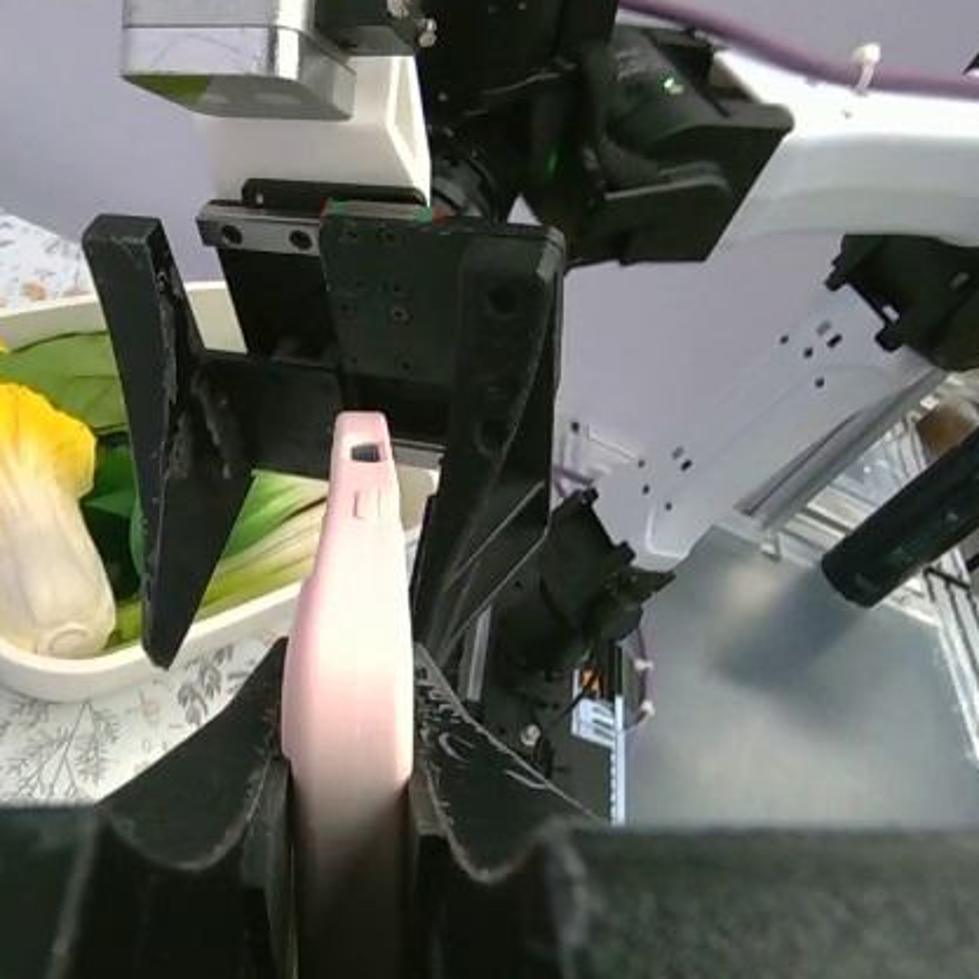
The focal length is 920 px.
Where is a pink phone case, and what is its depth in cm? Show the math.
Pixel: (348, 670)
Edges: (285, 753), (412, 753)
Apparent size = 412 - 285 = 127 px
Real size ~ 1.3 cm
Distance = focal length * real size / apparent size = 920 * 1.3 / 127 = 9.4 cm
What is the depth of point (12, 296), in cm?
74.5
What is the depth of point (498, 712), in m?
0.642
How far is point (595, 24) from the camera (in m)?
0.267
